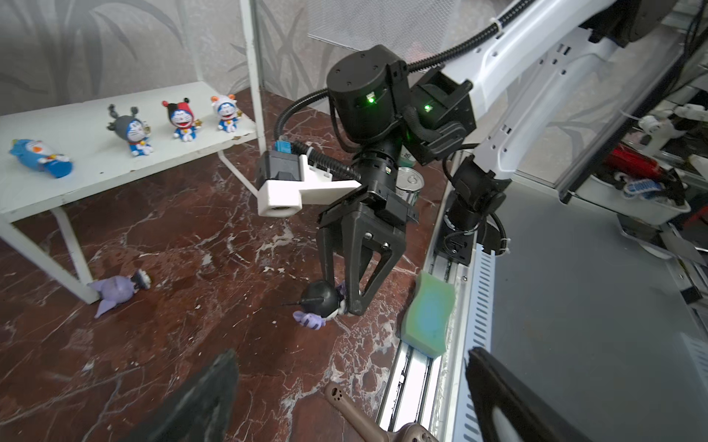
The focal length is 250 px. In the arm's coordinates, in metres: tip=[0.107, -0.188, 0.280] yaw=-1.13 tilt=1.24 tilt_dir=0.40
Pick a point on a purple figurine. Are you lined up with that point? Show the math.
Purple figurine: pixel (116, 289)
Spot straight below the gripper: (320, 439)
Gap right in the picture ≈ -0.290 m
Gap up in the picture ≈ 0.147 m
Picture right, in the arm's axes = (cos(yaw), sin(yaw)) = (cos(-1.13), sin(-1.13)) = (0.427, -0.904)
Picture up, in the arm's axes = (-sin(yaw), cos(yaw)) = (0.904, 0.427)
Move = gap right · picture right + gap up · picture up = -0.290 · (0.427, -0.904) + 0.147 · (0.904, 0.427) = (0.009, 0.325) m
Goal = tip + move = (0.107, -0.188) + (0.009, 0.325) = (0.116, 0.137) m
Length of the move = √(0.009² + 0.325²) = 0.325 m
Lined up (within 0.02 m)? 0.325 ≥ 0.02, so no
